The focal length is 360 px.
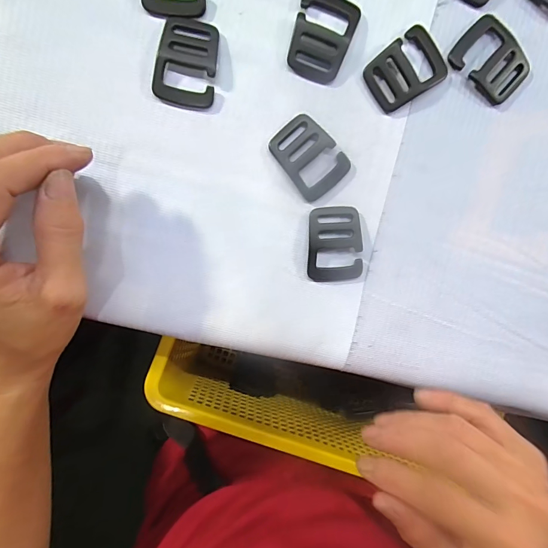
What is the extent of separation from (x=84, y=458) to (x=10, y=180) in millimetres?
507

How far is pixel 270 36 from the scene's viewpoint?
196 millimetres

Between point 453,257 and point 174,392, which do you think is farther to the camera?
point 174,392

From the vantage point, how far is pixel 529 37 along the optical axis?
0.671ft

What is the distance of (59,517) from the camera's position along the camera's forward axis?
0.481 metres

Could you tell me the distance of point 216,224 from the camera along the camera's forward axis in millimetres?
211

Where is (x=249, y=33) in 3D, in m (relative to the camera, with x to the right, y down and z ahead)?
(-0.013, -0.131, 0.195)

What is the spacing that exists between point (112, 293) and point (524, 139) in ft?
0.855

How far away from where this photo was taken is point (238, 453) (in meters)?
0.326

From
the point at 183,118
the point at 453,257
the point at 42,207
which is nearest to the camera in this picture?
the point at 42,207

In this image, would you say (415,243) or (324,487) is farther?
(324,487)

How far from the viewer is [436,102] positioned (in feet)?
0.681

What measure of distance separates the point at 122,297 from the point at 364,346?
149 millimetres

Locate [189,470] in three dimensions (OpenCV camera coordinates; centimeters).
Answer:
(-7.7, 17.9, 32.7)

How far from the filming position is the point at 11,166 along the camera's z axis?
146mm

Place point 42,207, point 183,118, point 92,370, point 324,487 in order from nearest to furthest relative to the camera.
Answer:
1. point 42,207
2. point 183,118
3. point 324,487
4. point 92,370

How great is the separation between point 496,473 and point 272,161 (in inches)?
7.76

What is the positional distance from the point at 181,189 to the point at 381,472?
0.191m

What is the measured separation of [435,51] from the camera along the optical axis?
200 millimetres

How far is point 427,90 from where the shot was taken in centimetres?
20.5

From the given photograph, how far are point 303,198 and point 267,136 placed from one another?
0.131ft

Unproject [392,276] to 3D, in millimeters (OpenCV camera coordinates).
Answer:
(73, 2, 220)
